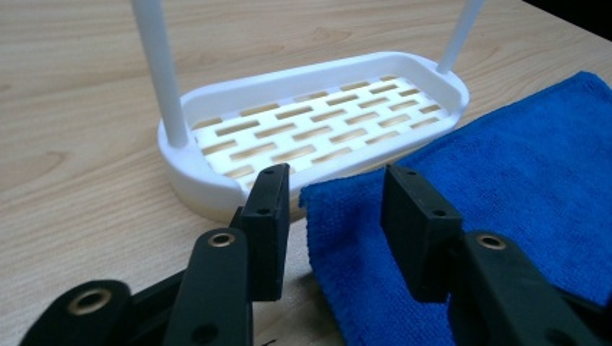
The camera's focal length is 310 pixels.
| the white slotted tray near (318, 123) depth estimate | 16.3 cm. |
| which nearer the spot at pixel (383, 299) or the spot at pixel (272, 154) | The spot at pixel (383, 299). |
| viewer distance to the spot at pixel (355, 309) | 9.2 cm. |
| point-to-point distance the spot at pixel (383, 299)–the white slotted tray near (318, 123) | 9.4 cm. |
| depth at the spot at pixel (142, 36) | 8.8 cm. |
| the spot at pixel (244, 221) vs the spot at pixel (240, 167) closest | The spot at pixel (244, 221). |
